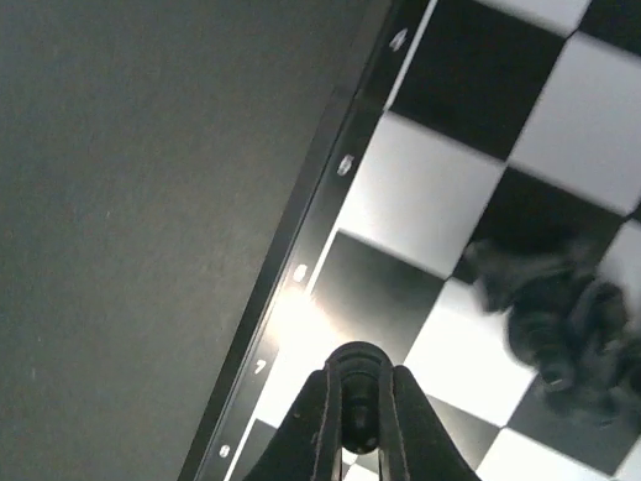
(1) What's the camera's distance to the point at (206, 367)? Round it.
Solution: 16 cm
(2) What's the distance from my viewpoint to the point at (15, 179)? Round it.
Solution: 16 cm
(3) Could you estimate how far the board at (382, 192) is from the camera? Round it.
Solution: 12 cm
